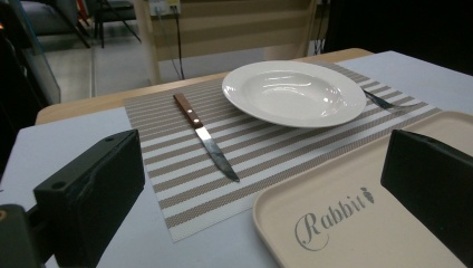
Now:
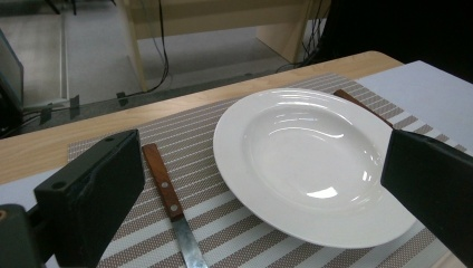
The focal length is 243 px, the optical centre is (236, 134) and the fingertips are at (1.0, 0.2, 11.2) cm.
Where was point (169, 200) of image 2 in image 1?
[193, 117]
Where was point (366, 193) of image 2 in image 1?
[329, 109]
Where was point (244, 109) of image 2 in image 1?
[243, 73]
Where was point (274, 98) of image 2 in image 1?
[265, 68]
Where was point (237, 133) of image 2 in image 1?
[239, 83]
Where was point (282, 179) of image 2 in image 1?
[272, 110]
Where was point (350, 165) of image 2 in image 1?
[320, 100]
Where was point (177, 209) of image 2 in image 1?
[199, 121]
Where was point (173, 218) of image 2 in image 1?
[196, 126]
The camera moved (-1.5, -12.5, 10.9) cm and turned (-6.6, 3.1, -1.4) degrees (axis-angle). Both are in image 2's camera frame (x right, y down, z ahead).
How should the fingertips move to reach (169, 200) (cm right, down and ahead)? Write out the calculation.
Same point in image 1: (193, 117)
Lens distortion: small
Without the rotation = (193, 117) rotated by (6.6, -3.1, 1.4) degrees = (179, 87)
Shift in y = 87 - 200 = -113 px
Pixels from centre = 87 - 134 = -47 px
Depth = (focal length * move down - pixels from centre * move ahead) / shift = (243 * (-12.5) - (-47) * 10.9) / (-113) = (-3037.5 - (-512.3)) / (-113) = -2525.2 / (-113) = 22.3 cm
Right of the camera = (x - centre x) * depth / focal length = (169 - 236) * 22.3 / 243 = -6.1 cm
Down from the camera = (y - centre y) * depth / focal length = (200 - 134) * 22.3 / 243 = 6.1 cm
Offset = (right, down, depth) - fingertips = (-6.1, 6.1, 22.3) - (1.0, 0.2, 11.2) = (-7.1, 5.9, 11.1) cm
Would closing now pinch that exact spot? no
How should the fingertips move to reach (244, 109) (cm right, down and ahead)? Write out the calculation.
Same point in image 1: (243, 73)
Lens distortion: small
Without the rotation = (243, 73) rotated by (6.6, -3.1, 1.4) degrees = (232, 42)
Shift in y = 42 - 109 = -67 px
Pixels from centre = 42 - 134 = -92 px
Depth = (focal length * move down - pixels from centre * move ahead) / shift = (243 * (-12.5) - (-92) * 10.9) / (-67) = (-3037.5 - (-1002.8)) / (-67) = -2034.7 / (-67) = 30.4 cm
Right of the camera: about 1.1 cm
Down from the camera: about -3.0 cm
Offset = (right, down, depth) - fingertips = (1.1, -3.0, 30.4) - (1.0, 0.2, 11.2) = (0.1, -3.2, 19.2) cm
Would closing now pinch that exact spot? no
